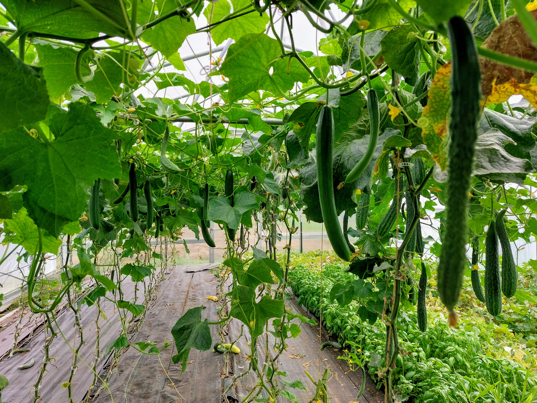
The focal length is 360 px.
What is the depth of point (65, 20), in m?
0.800
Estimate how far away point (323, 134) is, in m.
0.770
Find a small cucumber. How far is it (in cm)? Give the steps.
Position in the image: (328, 182)
Opposite edges: (321, 108), (340, 257)
Apparent size = sqrt((340 - 321)**2 + (257 - 108)**2) = 150 px
Physical size ~ 31.4 cm
Distance from the camera = focal length * physical size / apparent size = 360 * 31.4 / 150 = 75.4 cm
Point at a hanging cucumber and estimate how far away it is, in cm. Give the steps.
Position in the image: (458, 160)
Opposite edges: (450, 323), (465, 22)
Apparent size = sqrt((465 - 450)**2 + (323 - 22)**2) = 301 px
Physical size ~ 29.6 cm
Distance from the camera = focal length * physical size / apparent size = 360 * 29.6 / 301 = 35.4 cm
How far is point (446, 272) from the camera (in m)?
0.353
